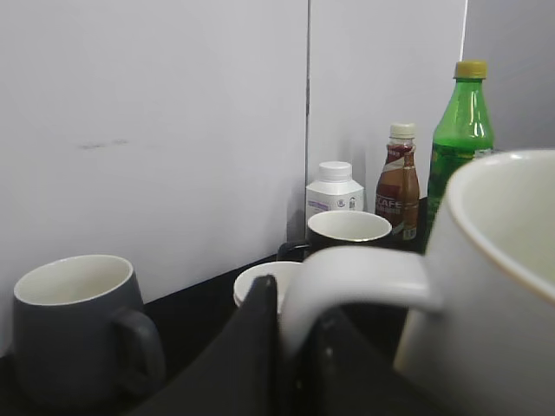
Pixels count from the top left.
<question>How far is the point at (81, 42) from me, looking through this camera? Roughly is fine. Spell it out.</question>
<answer>Three hundred fifty millimetres</answer>
<question>Guess how far the point at (279, 198) is from the lens. Roughly is fine. Spell it out.</question>
<answer>Five hundred forty-four millimetres</answer>
<question>what's the real distance the point at (148, 338) to the point at (543, 56)
Roughly is fine. Spell it out.</question>
<answer>Seven hundred fifty-three millimetres</answer>
<question>Do you think the point at (148, 338) or the point at (335, 48) is closer to the camera?</question>
<answer>The point at (148, 338)</answer>
<question>Which is the closer of the two, the point at (244, 20) or the point at (273, 214)?</question>
<answer>The point at (244, 20)</answer>
<question>Work out how far the point at (543, 56) is from the camera's viewpoint. Roughly is fine. Spell it out.</question>
<answer>Seven hundred fourteen millimetres</answer>
